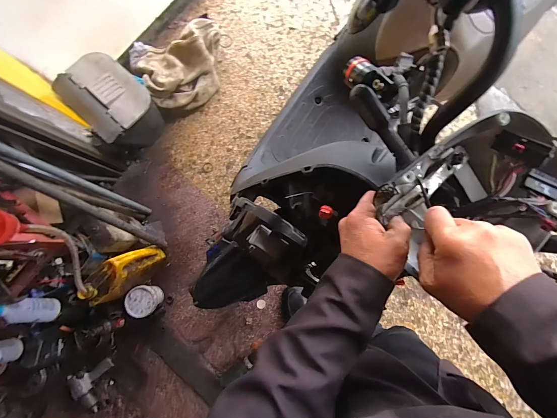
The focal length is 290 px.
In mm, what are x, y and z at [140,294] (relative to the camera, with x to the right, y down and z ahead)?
(-551, 342, 1162)

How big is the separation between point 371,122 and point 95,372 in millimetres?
1448

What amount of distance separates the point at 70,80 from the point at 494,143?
4.915 feet

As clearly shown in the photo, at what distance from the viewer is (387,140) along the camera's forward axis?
309 mm

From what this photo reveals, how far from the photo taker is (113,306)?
111.8 cm

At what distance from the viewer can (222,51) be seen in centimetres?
142.4

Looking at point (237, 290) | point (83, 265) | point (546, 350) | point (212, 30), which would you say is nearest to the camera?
point (546, 350)

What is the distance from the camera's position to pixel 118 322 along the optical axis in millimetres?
1124

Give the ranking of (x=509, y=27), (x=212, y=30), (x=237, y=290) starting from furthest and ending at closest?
1. (x=212, y=30)
2. (x=237, y=290)
3. (x=509, y=27)

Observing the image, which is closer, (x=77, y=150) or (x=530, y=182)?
(x=530, y=182)

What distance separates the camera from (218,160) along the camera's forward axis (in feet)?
4.402

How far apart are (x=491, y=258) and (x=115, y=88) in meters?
1.404

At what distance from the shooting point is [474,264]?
227 mm

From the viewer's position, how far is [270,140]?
2.996 feet

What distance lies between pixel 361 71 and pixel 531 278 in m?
0.345

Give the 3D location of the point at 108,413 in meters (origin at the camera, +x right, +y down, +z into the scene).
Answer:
(-0.707, 0.851, 1.205)

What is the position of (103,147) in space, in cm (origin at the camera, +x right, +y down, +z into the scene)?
(-77.0, -27.1, 129.0)

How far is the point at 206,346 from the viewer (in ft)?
3.983

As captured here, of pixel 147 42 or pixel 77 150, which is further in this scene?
pixel 147 42

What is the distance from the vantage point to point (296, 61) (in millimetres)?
1390

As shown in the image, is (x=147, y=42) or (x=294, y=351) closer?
(x=294, y=351)

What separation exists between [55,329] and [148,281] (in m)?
0.377

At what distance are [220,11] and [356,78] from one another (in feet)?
4.443
